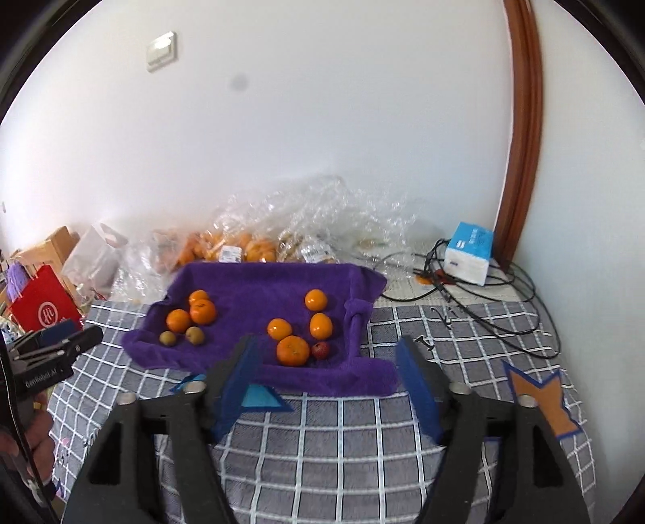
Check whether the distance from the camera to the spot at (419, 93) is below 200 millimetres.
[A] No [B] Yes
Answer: [A] No
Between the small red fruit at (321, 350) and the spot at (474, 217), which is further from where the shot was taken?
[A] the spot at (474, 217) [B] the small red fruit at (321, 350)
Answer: [A] the spot at (474, 217)
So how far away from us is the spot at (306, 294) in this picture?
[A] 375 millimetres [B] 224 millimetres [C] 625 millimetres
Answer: [A] 375 millimetres
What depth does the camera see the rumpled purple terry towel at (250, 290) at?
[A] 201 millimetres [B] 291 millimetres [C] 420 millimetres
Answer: [C] 420 millimetres
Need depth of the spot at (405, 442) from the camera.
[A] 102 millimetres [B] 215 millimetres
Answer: [B] 215 millimetres
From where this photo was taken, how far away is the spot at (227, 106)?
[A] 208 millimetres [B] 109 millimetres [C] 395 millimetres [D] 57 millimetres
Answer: [C] 395 millimetres
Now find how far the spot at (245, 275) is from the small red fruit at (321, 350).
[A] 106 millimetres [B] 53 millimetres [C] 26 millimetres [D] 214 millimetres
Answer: [D] 214 millimetres
